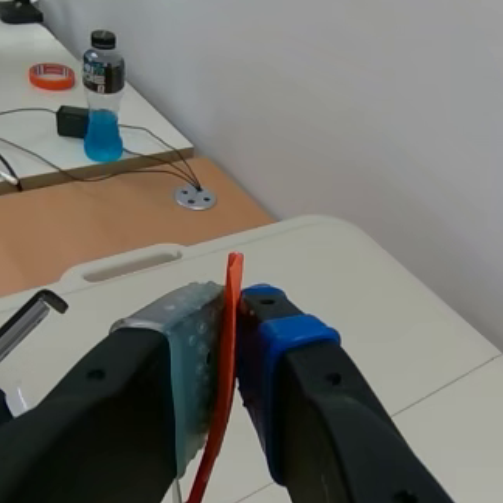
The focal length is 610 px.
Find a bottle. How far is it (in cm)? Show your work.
Pixel: (104, 73)
Endpoints: (104, 31), (104, 162)
Size in the image = 162 − 31 = 131 px
Physical size ≈ 22.3 cm
Depth = focal length × physical size / size in the image = 610 × 22.3 / 131 = 103.8 cm
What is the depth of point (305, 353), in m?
0.098
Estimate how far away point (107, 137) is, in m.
1.084
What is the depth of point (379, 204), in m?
0.867
